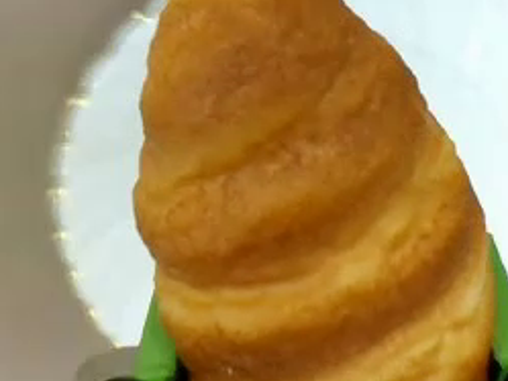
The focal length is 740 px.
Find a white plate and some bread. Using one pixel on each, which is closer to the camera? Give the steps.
White plate: at (502, 78), depth ~ 27.5 cm
Bread: at (311, 225), depth ~ 9.6 cm
Compare the depths: 9.6 < 27.5
Closer to the camera: bread
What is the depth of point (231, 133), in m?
0.095
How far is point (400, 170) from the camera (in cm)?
10.1
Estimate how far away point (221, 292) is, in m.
0.100
